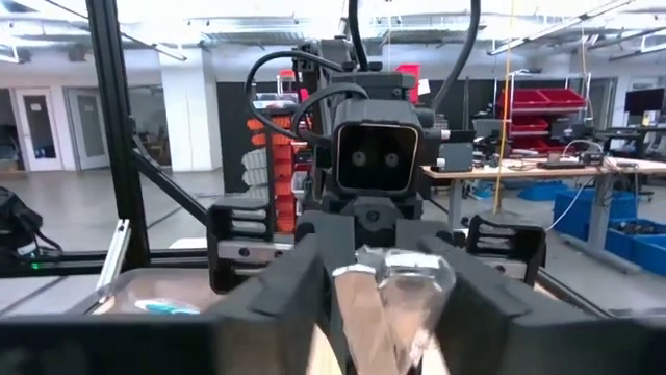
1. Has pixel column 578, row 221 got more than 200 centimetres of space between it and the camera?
yes
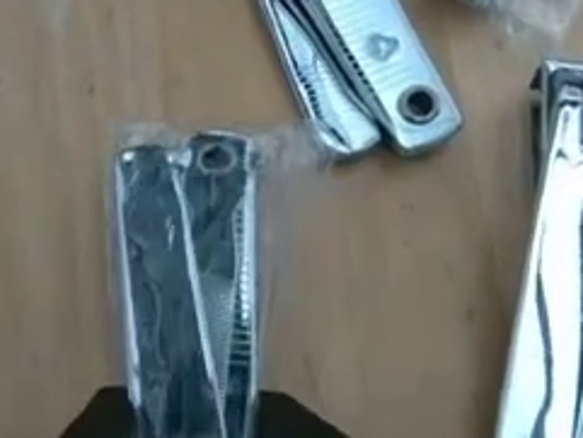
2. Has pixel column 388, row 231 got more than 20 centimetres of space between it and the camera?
no
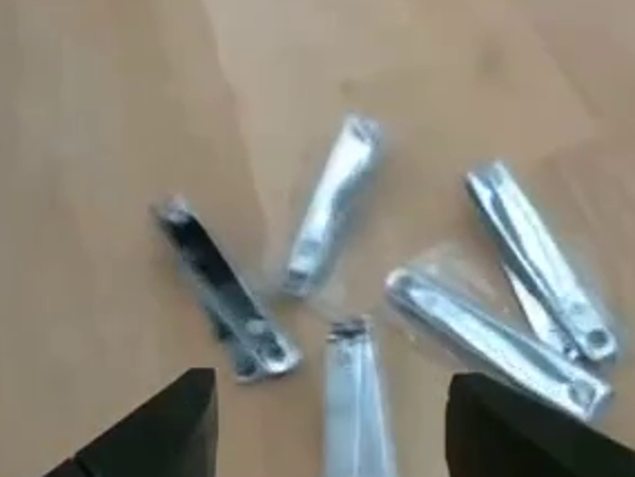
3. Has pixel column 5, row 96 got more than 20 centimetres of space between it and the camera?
yes
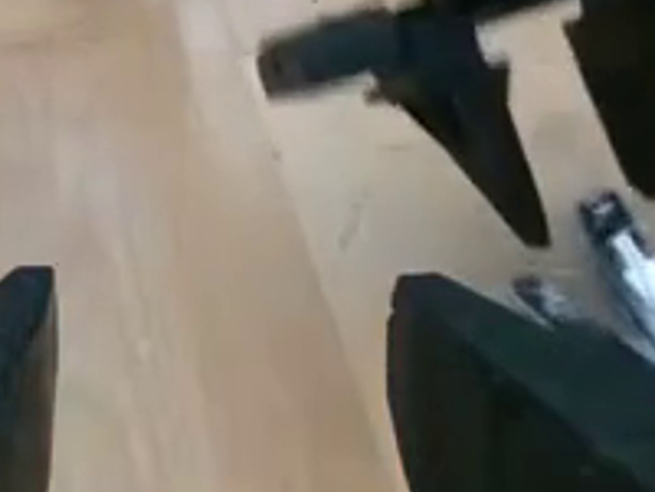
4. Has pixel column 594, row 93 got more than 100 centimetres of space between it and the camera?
no
